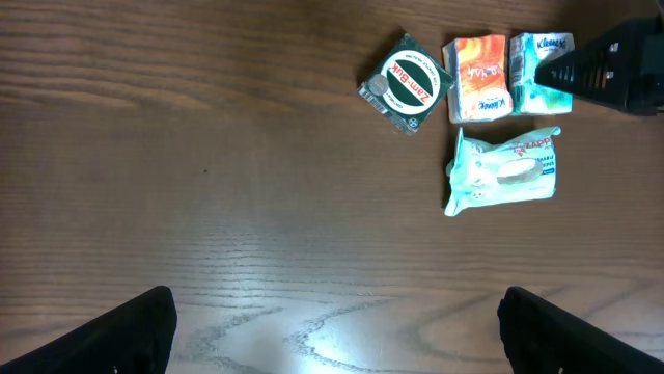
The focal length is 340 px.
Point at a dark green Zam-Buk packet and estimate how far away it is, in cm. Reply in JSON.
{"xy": [405, 88], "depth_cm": 29.7}
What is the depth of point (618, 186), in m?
0.365
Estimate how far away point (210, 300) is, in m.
0.305
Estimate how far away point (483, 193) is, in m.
0.308
